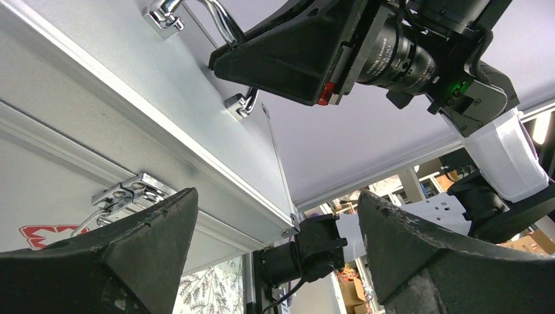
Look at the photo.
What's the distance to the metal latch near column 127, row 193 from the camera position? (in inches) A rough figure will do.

6 in

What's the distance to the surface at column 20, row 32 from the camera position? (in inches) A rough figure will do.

3 in

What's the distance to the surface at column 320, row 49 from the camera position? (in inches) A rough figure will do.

8 in

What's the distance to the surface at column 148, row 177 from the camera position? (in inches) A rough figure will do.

6 in

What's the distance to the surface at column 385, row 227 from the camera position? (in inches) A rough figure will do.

4 in

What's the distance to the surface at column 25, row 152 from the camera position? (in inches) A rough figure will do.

5 in

